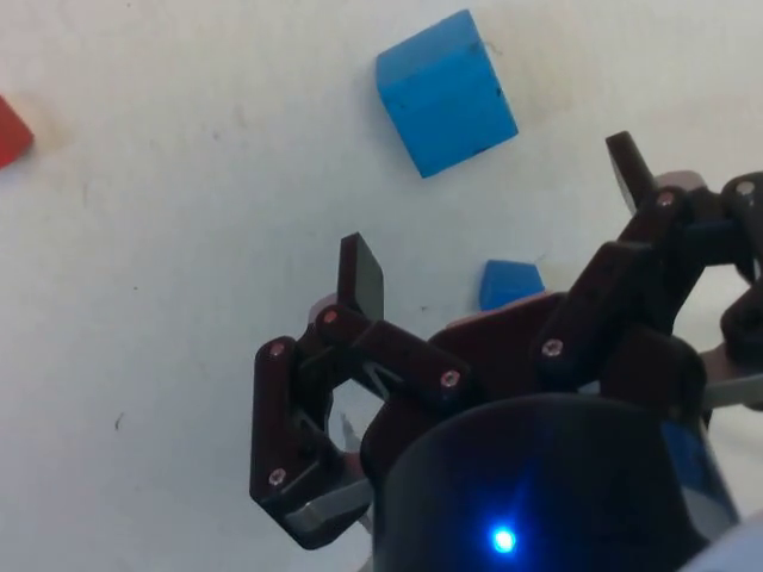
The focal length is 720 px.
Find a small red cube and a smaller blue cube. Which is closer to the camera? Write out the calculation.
Small red cube: pixel (10, 130), depth: about 36.1 cm
Smaller blue cube: pixel (512, 285), depth: about 40.8 cm
Compare the depths: 36.1 < 40.8
Closer to the camera: small red cube
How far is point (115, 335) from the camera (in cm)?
45.6
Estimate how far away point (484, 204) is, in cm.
40.9
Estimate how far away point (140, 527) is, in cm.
56.5
